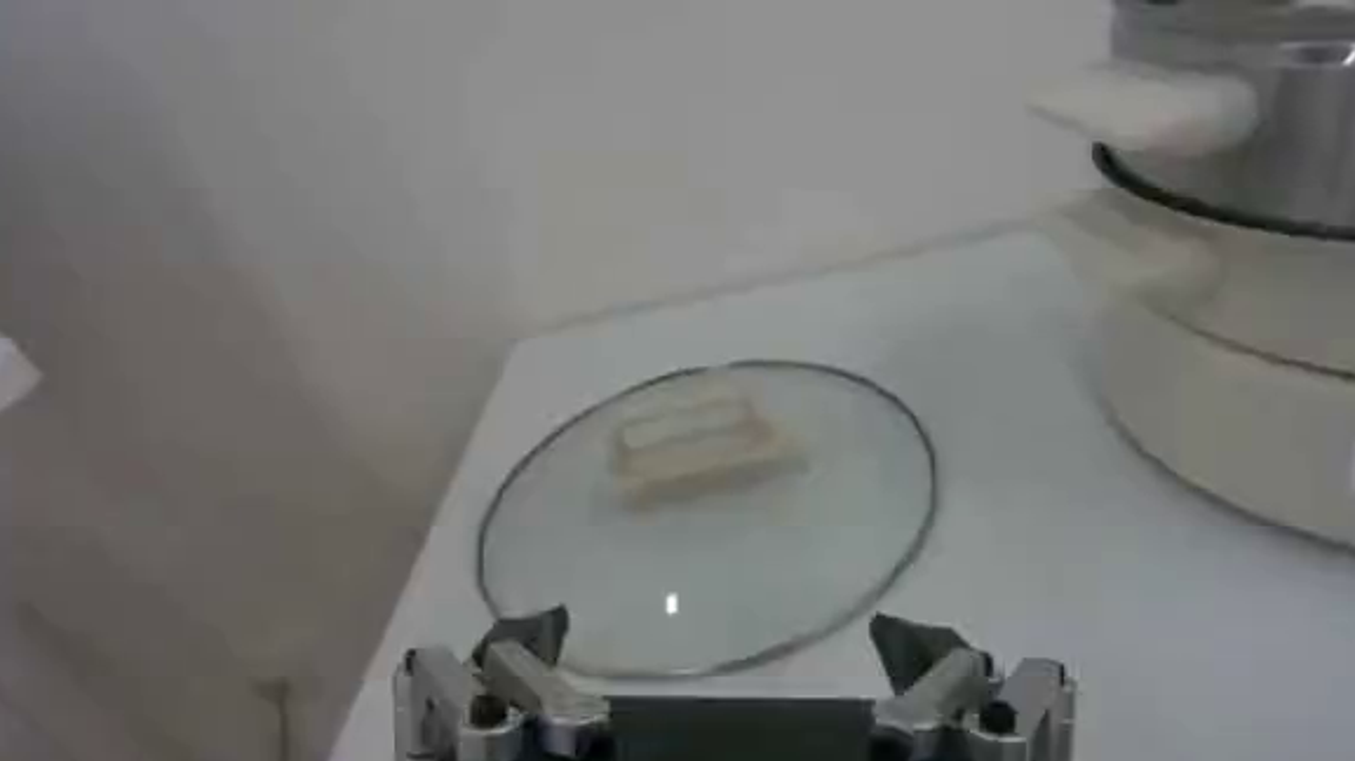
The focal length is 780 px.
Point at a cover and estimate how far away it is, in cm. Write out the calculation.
Location: (710, 508)
Endpoints: (478, 552), (934, 489)
Size in pixels = sqrt((934 - 478)^2 + (552 - 489)^2) = 460 px
True size: about 27.6 cm
Distance from the camera = focal length * true size / size in pixels = 780 * 27.6 / 460 = 46.8 cm
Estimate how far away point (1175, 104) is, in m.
0.28
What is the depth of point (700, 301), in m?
0.71
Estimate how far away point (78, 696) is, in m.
1.17
